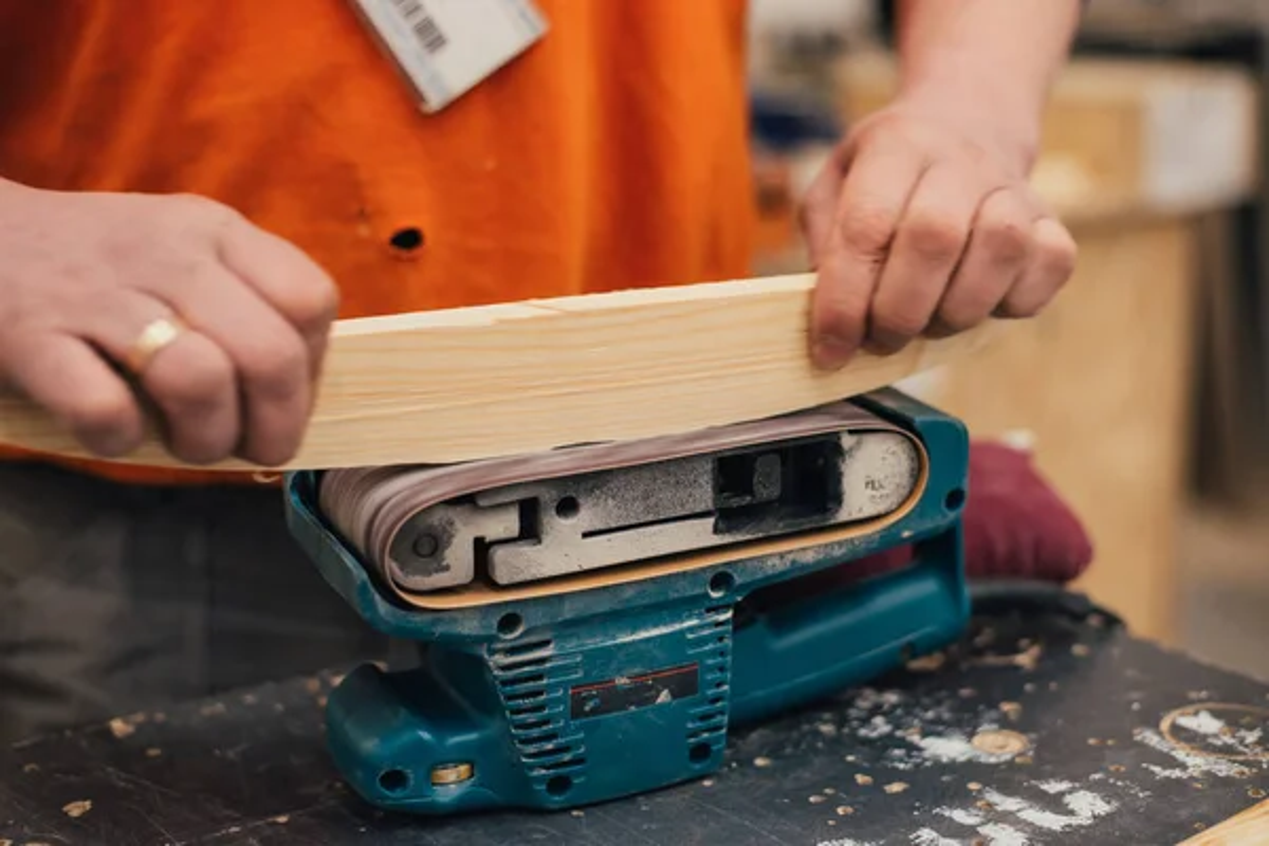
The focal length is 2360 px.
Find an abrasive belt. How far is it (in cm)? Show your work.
Position in the image: (430, 487)
Endpoints: (333, 525), (908, 432)
Size in pixels = √((908 − 333)² + (525 − 432)²) = 582 px
Physical size ≈ 24.9 cm
Depth = focal length × physical size ÷ size in pixels = 2360 × 24.9 ÷ 582 = 101.0 cm
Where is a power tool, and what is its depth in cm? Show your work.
Position in the image: (629, 597)
Endpoints: (337, 686), (959, 515)
Size in pixels = √((959 − 337)² + (686 − 515)²) = 645 px
Physical size ≈ 28.6 cm
Depth = focal length × physical size ÷ size in pixels = 2360 × 28.6 ÷ 645 = 104.6 cm
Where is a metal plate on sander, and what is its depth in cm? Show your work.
Position in the image: (620, 500)
Endpoints: (341, 534), (921, 457)
Size in pixels = √((921 − 341)² + (534 − 457)²) = 585 px
Physical size ≈ 25.5 cm
Depth = focal length × physical size ÷ size in pixels = 2360 × 25.5 ÷ 585 = 102.9 cm
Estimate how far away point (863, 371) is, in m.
1.097
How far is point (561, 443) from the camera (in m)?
1.022
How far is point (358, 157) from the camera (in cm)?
115.5
